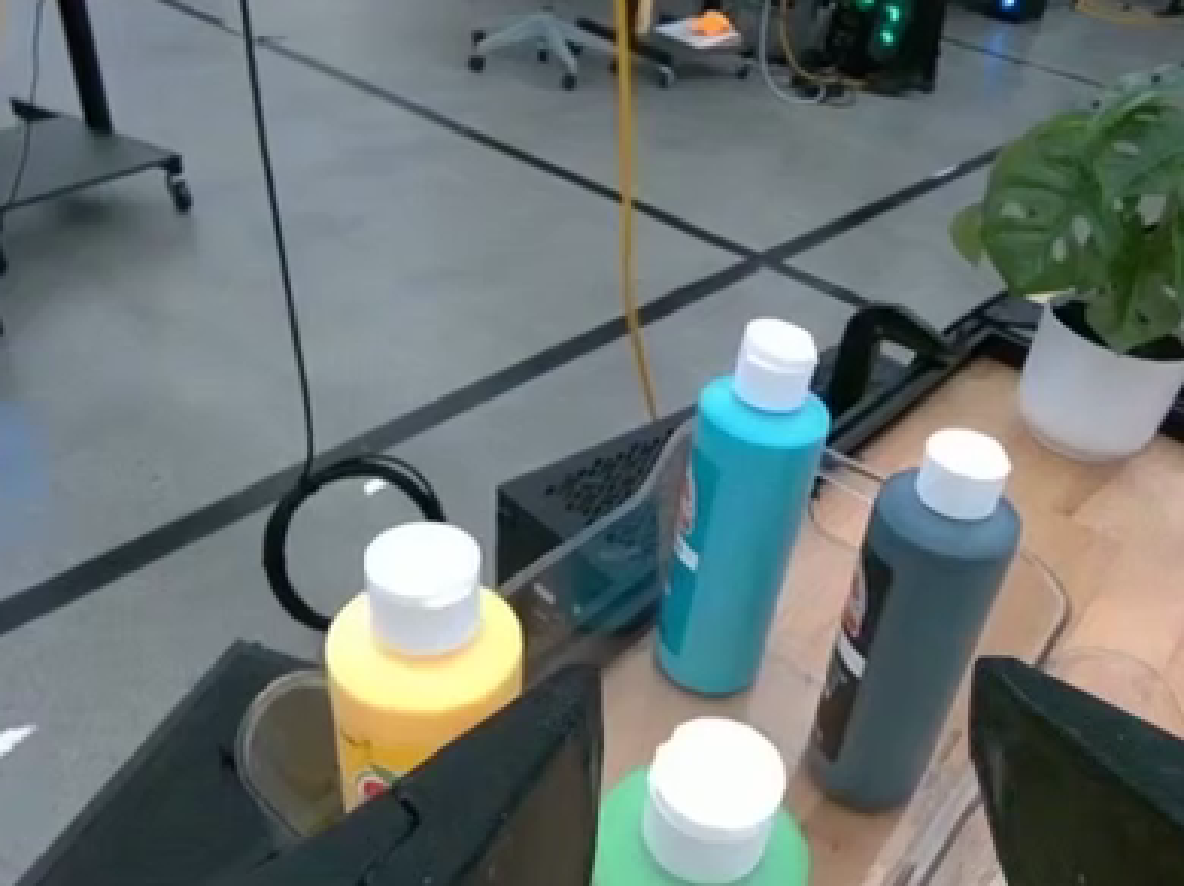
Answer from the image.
Slicing the image top to bottom at a point between the white cap seen at (717, 778) and the yellow bottle seen at (426, 641), would the white cap seen at (717, 778) be in the left or right half? Format: JSON
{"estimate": "right"}
When shrinking the frame from the left edge only, which survives the crop longest, the yellow bottle seen at (426, 641) or the white cap seen at (717, 778)? Format: JSON
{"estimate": "the white cap"}
